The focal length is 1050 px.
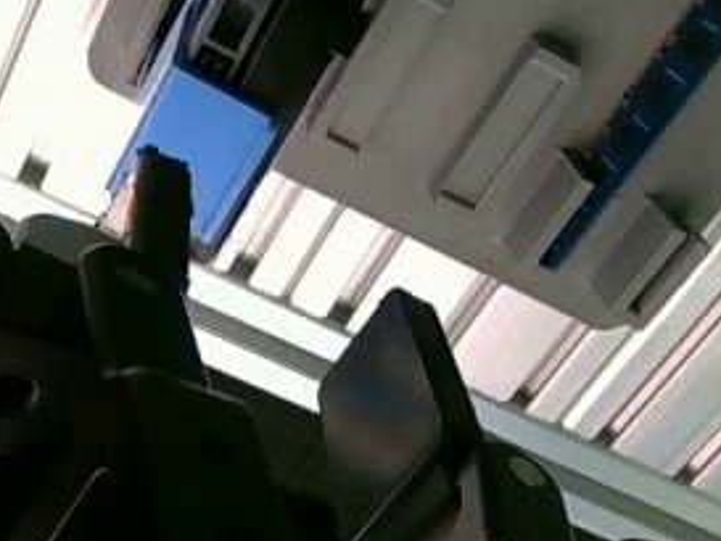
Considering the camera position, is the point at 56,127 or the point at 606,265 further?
the point at 606,265

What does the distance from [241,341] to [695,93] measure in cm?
16.9

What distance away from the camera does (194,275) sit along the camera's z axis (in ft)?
1.20

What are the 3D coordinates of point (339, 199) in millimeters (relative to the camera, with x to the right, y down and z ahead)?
(-8, -23, 349)

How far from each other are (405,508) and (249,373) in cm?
25.8

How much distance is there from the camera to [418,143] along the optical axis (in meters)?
0.34

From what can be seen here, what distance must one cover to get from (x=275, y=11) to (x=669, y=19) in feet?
0.64

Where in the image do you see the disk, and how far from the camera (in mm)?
[202, 133], 177 mm

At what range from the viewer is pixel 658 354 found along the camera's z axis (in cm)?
39.7

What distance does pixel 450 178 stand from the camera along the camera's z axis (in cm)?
34.2

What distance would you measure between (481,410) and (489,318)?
0.127 ft

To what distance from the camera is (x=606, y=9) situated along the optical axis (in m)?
0.33

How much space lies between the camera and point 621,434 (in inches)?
16.27

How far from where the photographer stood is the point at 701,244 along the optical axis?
0.35 meters

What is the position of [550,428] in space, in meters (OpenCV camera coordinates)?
(0.071, 0.061, 0.408)

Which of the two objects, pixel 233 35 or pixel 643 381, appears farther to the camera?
pixel 643 381

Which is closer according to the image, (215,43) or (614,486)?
(215,43)

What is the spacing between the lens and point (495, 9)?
12.81 inches
